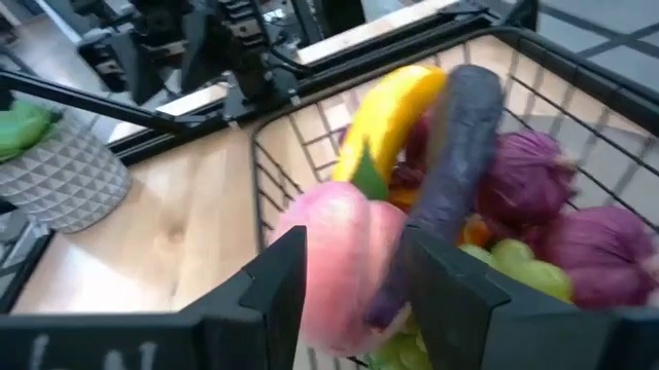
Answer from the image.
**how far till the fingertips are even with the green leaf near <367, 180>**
about 63 mm

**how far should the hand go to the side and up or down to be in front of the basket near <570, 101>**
right by 252 mm, up by 15 mm

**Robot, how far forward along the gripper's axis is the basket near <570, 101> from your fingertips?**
about 275 mm

